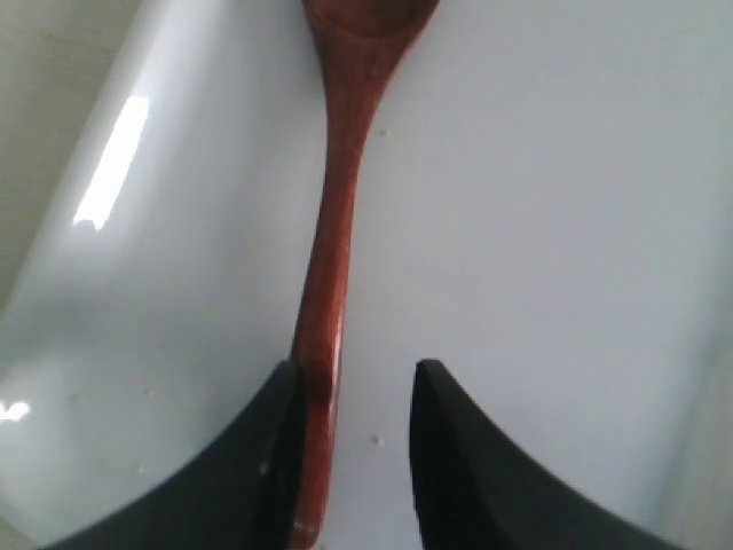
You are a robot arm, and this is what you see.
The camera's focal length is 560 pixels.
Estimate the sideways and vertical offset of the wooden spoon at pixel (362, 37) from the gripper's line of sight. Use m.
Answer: right: 0.001, then up: 0.073
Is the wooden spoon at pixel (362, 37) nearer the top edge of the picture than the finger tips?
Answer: yes
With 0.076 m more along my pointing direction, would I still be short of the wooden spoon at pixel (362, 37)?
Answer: no
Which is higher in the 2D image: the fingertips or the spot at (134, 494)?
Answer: the fingertips
